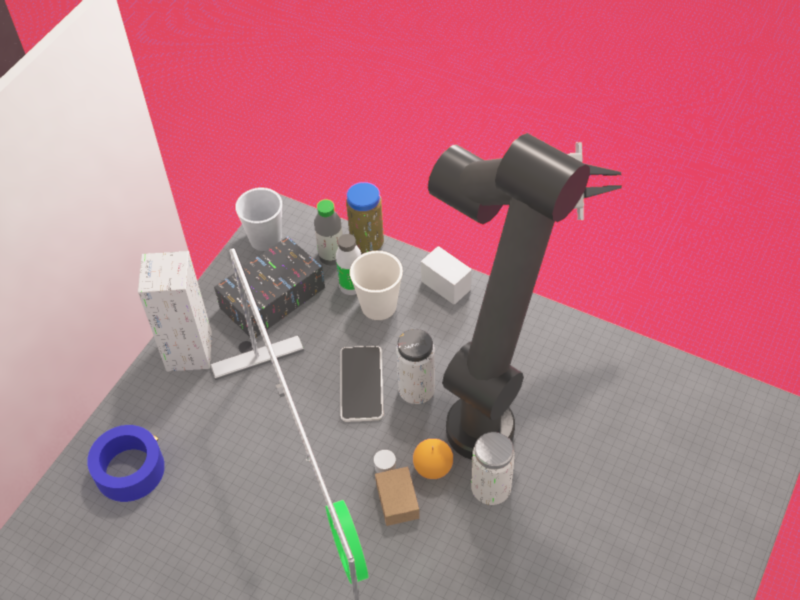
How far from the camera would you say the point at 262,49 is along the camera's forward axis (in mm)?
3481

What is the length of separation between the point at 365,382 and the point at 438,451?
20.7 cm

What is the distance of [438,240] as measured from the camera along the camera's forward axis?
9.843 feet

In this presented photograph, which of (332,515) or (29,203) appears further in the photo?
(29,203)

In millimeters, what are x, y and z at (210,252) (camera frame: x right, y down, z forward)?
(-508, -127, 2999)

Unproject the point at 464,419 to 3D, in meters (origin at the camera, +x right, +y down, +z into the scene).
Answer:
(0.102, 0.189, 1.768)

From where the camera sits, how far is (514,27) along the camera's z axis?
11.506ft

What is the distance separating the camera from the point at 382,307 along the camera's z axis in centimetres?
193.6

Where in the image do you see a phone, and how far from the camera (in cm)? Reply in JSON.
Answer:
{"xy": [361, 384], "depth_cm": 188.6}

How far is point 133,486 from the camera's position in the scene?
1.75m

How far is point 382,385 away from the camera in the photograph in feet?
6.20

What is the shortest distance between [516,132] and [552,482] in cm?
165.3

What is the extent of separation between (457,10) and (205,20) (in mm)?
805

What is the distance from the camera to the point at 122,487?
1.74 metres

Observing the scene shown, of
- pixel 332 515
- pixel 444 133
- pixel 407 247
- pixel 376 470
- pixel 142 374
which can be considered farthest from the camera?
pixel 444 133

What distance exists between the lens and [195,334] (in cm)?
184.0

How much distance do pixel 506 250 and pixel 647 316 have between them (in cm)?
140.0

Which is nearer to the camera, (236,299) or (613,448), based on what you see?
(613,448)
